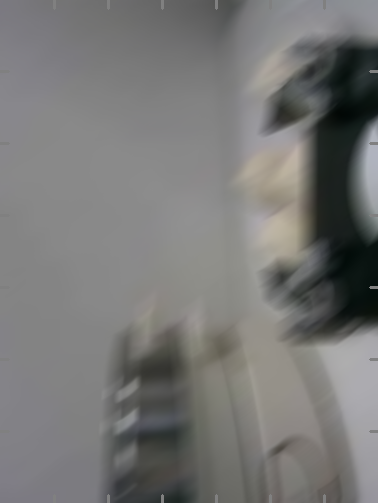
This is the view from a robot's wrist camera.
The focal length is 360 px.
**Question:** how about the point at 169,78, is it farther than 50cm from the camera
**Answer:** Yes

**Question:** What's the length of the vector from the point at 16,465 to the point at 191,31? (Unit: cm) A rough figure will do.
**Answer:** 95

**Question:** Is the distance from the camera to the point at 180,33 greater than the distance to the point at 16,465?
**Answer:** No

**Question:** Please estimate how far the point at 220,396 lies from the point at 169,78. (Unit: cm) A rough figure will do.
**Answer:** 59

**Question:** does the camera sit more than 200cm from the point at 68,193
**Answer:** No

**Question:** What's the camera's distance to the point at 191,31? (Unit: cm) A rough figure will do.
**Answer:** 68

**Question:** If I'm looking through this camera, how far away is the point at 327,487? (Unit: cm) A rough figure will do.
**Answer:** 35

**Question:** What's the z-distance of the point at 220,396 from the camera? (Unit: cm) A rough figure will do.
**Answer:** 38

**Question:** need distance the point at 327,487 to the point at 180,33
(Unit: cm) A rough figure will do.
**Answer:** 75

